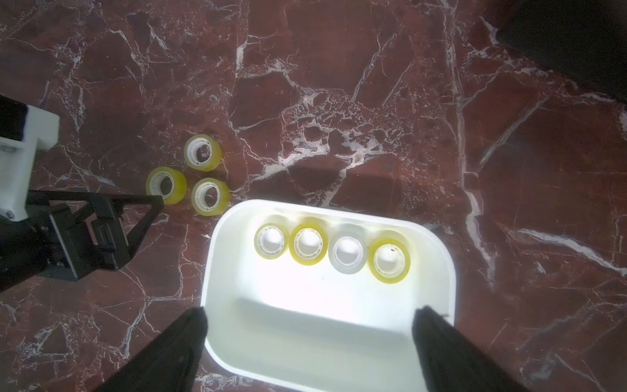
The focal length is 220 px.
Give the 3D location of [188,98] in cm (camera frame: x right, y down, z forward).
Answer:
(-17.6, -13.0, 32.5)

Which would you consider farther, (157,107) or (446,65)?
(157,107)

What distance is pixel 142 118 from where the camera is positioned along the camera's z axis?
1.084ft

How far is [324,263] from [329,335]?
80 millimetres

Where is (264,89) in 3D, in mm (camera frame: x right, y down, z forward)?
(-62, -136, 313)

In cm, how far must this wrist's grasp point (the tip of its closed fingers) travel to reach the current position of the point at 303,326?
20.7

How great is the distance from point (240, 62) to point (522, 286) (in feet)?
1.481

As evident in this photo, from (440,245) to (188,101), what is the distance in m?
0.366

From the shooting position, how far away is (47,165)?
342 mm

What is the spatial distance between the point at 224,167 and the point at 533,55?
411 mm

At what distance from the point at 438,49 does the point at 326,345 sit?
14.91 inches

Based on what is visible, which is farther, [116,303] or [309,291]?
[116,303]

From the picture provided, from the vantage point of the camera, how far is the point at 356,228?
0.913 ft

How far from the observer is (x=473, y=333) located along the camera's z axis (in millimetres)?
259

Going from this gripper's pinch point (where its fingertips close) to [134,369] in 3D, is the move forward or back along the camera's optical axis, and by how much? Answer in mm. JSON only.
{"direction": "back", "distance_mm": 32}

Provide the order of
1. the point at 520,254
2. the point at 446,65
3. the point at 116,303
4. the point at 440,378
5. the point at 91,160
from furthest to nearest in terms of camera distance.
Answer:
the point at 91,160 → the point at 116,303 → the point at 446,65 → the point at 520,254 → the point at 440,378

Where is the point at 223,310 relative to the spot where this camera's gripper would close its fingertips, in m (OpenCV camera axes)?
(-0.096, 0.073, 0.154)

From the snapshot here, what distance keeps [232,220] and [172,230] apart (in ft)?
0.425

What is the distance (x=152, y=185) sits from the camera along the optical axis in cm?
30.2

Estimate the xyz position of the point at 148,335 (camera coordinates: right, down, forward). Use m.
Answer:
(-0.218, 0.182, 0.302)

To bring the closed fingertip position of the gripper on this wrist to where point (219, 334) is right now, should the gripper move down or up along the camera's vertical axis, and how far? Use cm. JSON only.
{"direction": "down", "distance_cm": 8.7}

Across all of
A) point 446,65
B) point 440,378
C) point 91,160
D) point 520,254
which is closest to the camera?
point 440,378

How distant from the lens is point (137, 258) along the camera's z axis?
0.313 m

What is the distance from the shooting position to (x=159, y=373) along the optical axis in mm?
68

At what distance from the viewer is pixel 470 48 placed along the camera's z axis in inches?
11.27

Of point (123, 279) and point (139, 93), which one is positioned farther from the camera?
point (139, 93)

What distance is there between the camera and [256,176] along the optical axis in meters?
0.304
